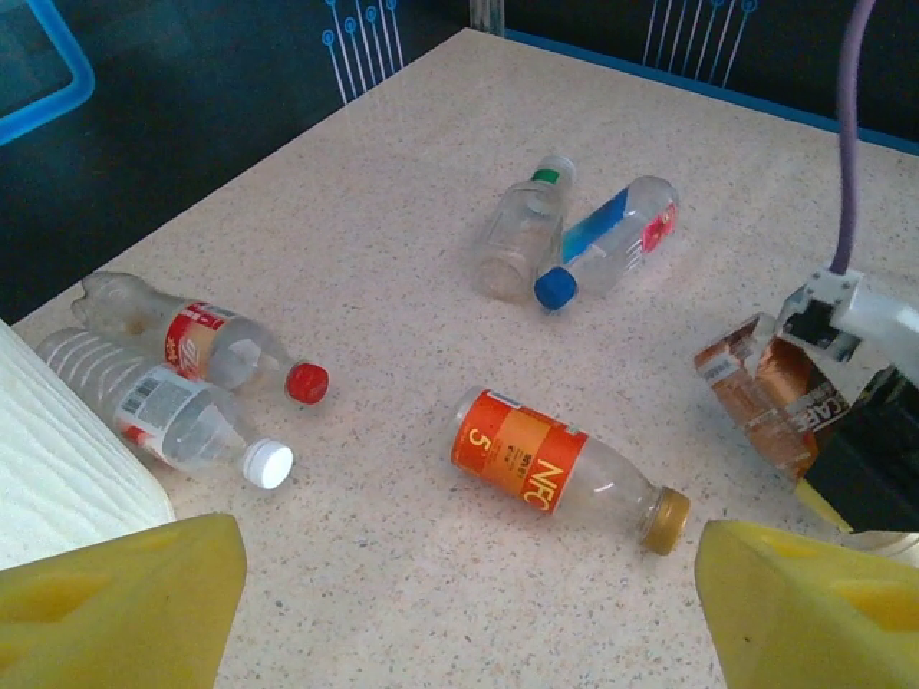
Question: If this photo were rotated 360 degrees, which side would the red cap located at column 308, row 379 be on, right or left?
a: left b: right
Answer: a

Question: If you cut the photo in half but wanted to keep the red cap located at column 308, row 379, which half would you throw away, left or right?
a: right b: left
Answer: a

